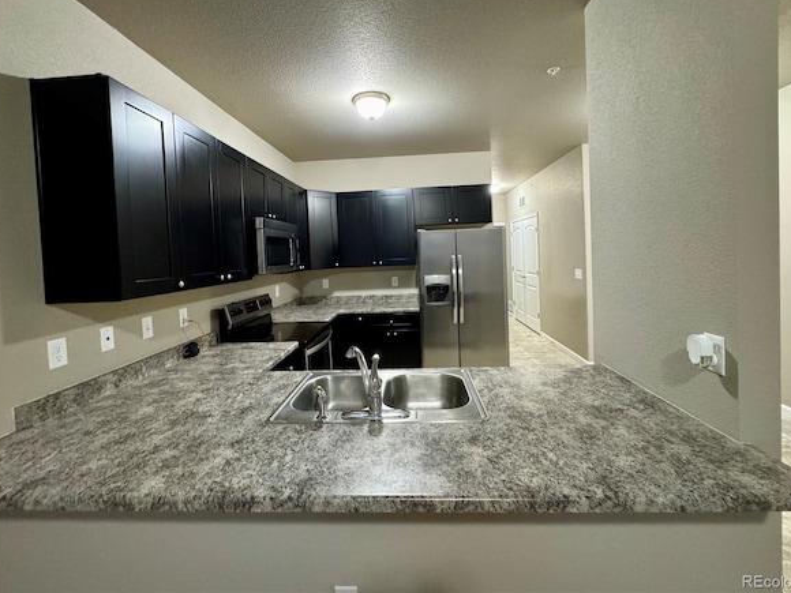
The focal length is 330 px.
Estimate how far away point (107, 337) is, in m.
1.487
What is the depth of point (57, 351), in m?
1.277
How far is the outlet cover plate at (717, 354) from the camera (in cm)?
93.6
